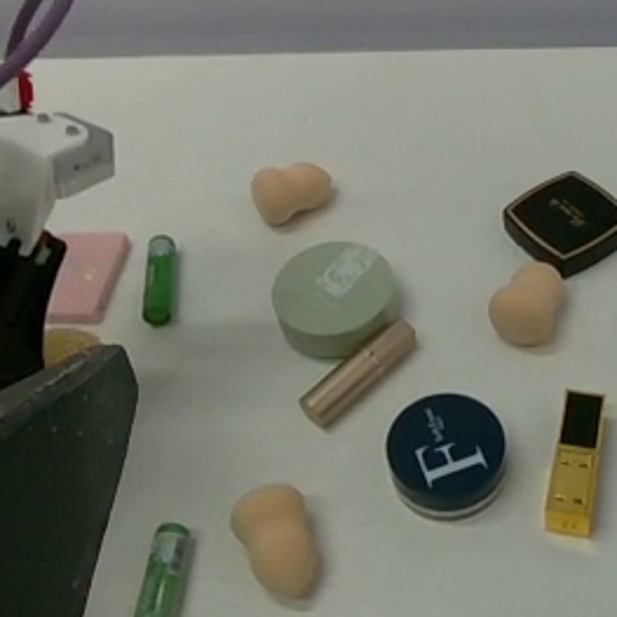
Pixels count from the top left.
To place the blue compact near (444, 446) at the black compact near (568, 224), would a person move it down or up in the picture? up
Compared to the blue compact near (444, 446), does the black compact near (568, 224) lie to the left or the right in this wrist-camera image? right
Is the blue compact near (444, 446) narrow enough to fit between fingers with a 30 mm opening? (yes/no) no
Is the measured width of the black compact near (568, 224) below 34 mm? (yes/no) no
